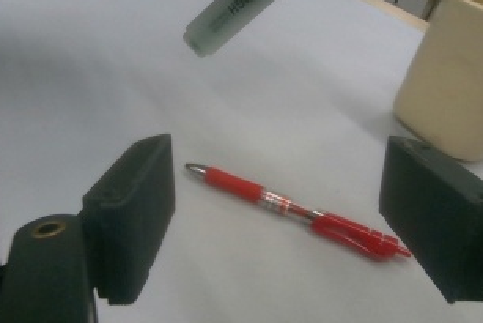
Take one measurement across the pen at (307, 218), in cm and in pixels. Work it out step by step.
Actual size ≈ 13.9 cm
Edges: (192, 174), (405, 256)
Size in the image = √((405 - 192)² + (256 - 174)²) = 228 px
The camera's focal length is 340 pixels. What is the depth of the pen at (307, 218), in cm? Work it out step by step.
Distance = focal length × actual size / size in the image = 340 × 13.9 / 228 = 20.7 cm
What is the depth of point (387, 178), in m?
0.096
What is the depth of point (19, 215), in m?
0.196
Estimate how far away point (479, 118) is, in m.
0.240
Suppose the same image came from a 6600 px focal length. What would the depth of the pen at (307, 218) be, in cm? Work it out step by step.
Distance = focal length × actual size / size in the image = 6600 × 13.9 / 228 = 402.4 cm
